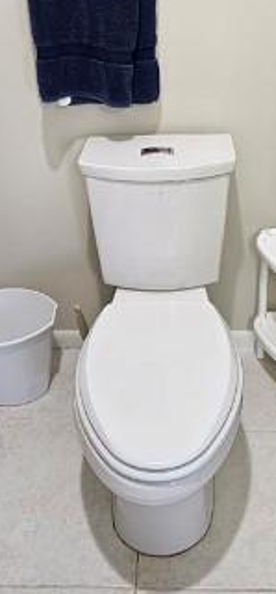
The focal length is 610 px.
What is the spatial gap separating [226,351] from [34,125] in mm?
754

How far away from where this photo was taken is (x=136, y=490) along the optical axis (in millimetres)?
1137

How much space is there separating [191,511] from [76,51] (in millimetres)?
1035

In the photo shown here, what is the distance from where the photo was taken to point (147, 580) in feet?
4.58

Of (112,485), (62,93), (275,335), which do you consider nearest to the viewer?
(112,485)

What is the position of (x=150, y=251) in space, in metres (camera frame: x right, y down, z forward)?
(0.03, -0.12, 1.47)

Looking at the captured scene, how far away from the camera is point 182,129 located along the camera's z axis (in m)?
1.52

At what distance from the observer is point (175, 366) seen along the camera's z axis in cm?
128

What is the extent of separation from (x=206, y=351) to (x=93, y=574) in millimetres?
522

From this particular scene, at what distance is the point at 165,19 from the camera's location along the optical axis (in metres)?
1.35

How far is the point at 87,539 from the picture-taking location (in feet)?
4.84

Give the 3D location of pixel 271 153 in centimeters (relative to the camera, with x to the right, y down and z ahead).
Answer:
(35, -38, 154)

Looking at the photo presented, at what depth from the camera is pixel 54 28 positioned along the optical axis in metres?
1.32

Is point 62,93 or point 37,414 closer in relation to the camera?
point 62,93

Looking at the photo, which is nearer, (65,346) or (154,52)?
(154,52)

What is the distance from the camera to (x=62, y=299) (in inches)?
74.3

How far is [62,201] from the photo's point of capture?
167 cm

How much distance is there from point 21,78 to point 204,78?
1.51ft

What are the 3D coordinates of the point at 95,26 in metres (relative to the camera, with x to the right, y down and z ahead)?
(-0.10, -0.61, 1.30)

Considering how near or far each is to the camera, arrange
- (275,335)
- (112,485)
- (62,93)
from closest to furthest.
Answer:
(112,485) < (62,93) < (275,335)

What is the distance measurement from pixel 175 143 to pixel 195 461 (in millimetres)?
733

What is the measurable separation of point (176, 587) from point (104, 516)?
0.22m

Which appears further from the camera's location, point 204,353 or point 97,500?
point 97,500
